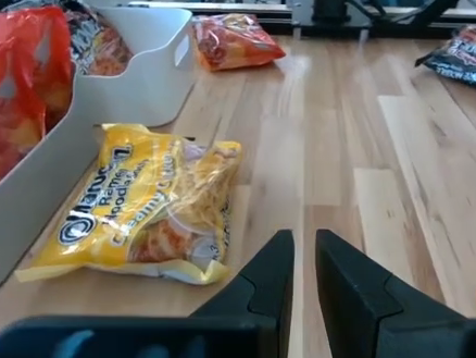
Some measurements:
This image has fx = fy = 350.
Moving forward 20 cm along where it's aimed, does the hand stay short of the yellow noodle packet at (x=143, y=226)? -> no
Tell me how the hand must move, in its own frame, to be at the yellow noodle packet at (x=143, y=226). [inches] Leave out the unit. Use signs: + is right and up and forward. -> -3.5, -1.5, 3.6
